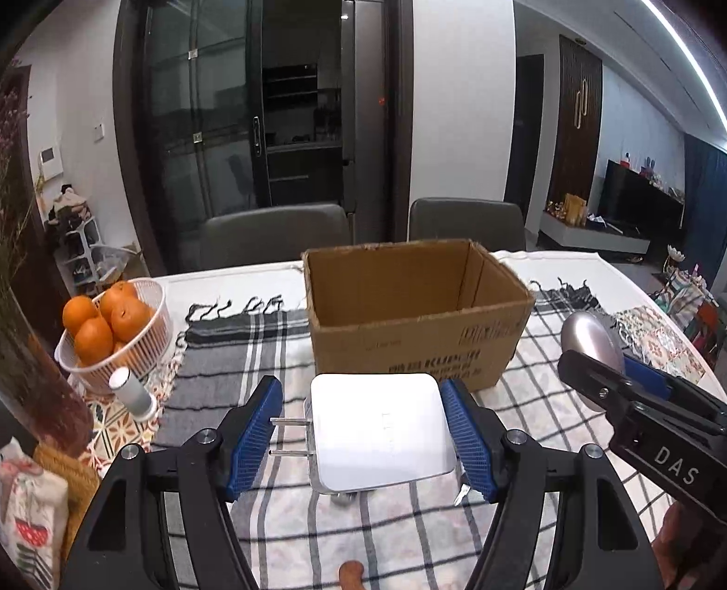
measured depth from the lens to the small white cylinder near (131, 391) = 266 mm
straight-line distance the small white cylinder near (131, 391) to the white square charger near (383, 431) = 362 mm
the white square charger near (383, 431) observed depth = 94 mm
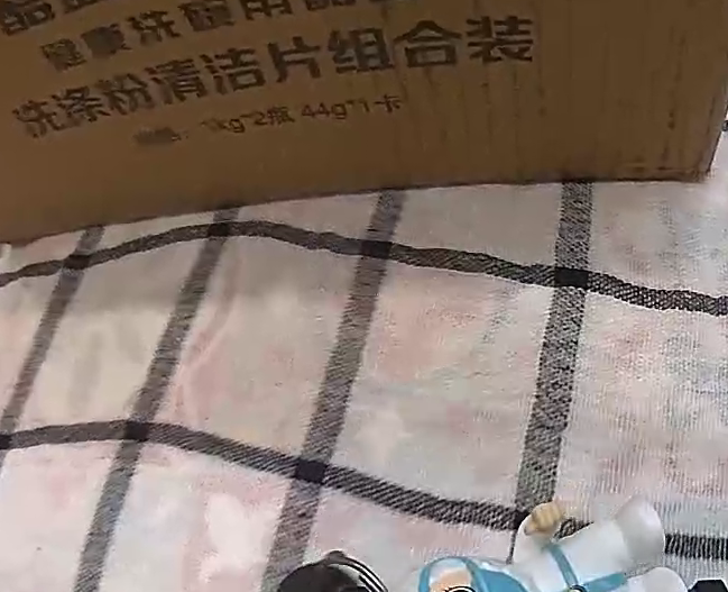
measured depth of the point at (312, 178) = 189 mm
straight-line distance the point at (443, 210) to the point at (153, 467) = 100 mm
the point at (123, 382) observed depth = 182 mm
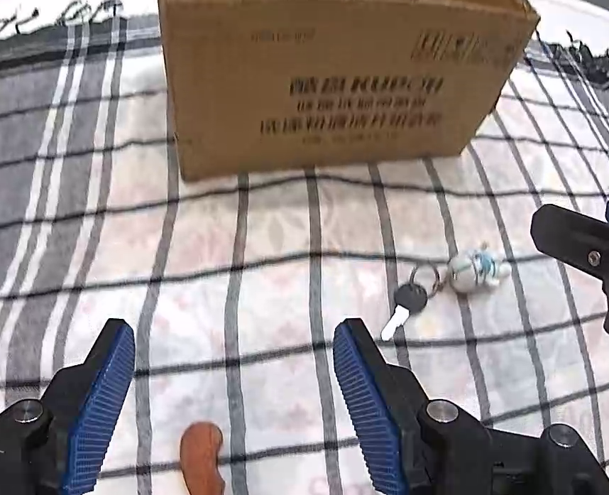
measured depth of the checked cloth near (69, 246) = 261 mm
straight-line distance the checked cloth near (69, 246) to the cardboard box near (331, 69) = 202 mm
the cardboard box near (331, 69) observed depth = 231 mm
